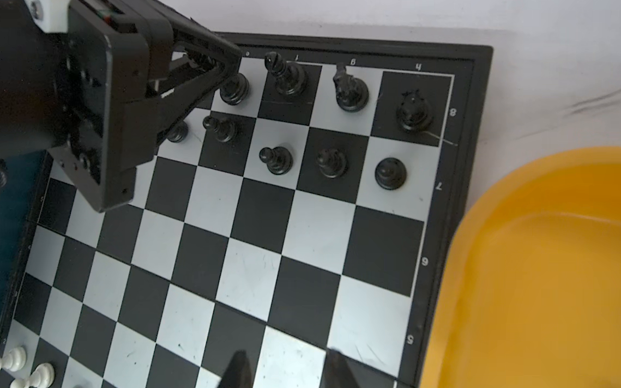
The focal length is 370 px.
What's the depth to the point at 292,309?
20.6 cm.
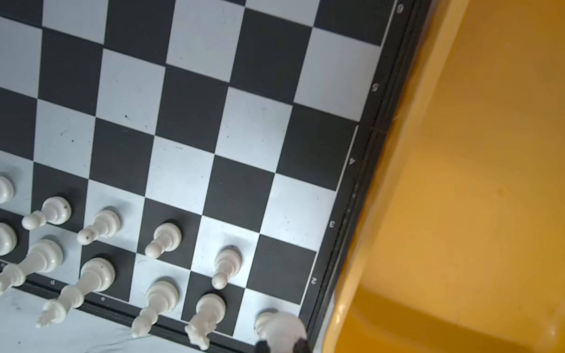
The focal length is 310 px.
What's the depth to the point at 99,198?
18.6 cm.
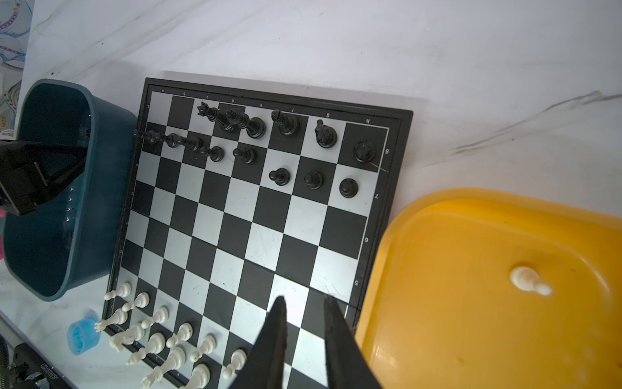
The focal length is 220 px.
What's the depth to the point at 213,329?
22.9 cm.
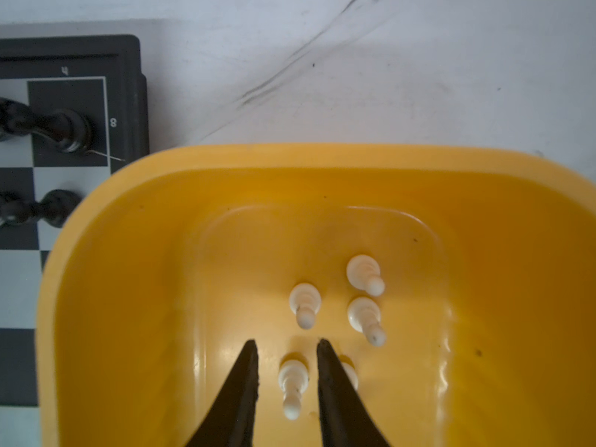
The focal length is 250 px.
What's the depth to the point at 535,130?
12.3 cm.
